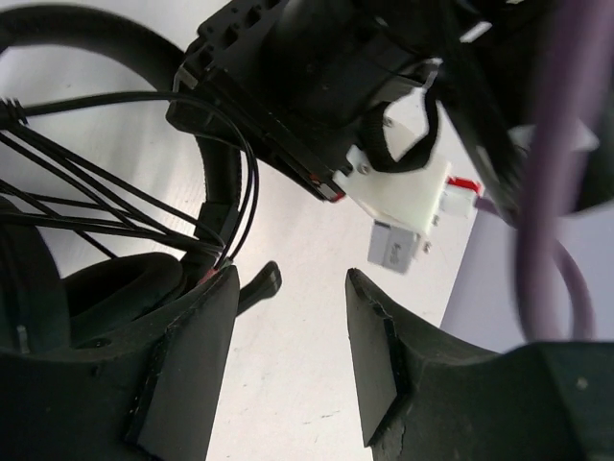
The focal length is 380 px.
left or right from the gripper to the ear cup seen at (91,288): left
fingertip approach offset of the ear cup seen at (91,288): 0.01 m
